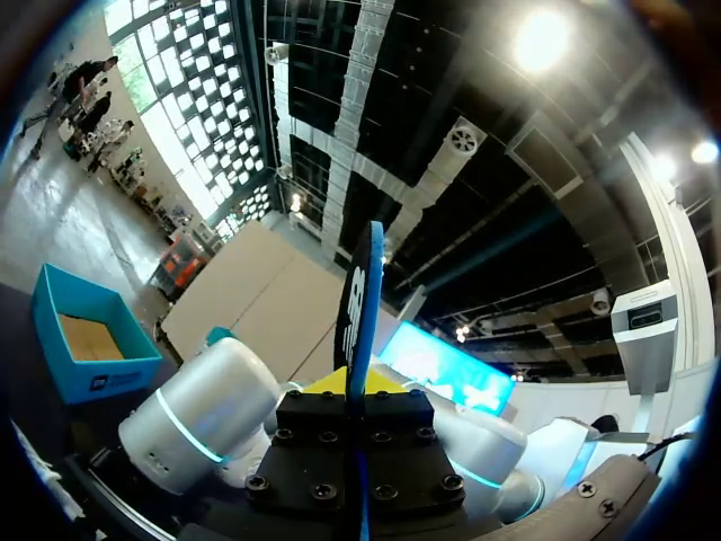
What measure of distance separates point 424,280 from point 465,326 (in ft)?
7.88

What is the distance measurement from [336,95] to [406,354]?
611.7 cm

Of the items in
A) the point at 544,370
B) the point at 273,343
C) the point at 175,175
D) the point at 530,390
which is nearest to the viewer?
the point at 273,343

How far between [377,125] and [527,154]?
3.54 metres

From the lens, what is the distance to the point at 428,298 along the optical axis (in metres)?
8.26

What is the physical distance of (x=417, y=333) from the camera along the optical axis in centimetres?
172.3

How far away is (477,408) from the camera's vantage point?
1.33 metres

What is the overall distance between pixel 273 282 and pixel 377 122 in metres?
4.83

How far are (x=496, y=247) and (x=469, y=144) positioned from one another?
8.317 feet

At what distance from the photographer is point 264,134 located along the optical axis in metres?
6.83

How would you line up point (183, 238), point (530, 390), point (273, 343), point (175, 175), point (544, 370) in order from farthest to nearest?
point (544, 370), point (175, 175), point (183, 238), point (530, 390), point (273, 343)

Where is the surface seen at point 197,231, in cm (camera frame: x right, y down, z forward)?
(-279.8, -78.1, 342.2)

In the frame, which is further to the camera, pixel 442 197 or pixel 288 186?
pixel 288 186

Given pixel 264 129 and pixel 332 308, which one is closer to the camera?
pixel 332 308

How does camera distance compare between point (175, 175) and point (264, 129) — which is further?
point (264, 129)

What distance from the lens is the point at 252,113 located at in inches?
243.31

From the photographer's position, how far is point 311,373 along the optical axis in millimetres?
1934

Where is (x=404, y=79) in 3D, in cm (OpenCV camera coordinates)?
(98.7, -416.9, 369.6)

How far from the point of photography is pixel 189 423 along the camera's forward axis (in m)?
0.14

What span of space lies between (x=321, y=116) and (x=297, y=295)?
5747 millimetres

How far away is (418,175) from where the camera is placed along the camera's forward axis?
540.5 cm

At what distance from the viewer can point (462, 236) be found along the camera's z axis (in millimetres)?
5854

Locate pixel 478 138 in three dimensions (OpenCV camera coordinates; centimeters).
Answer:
(246.6, -284.7, 385.0)
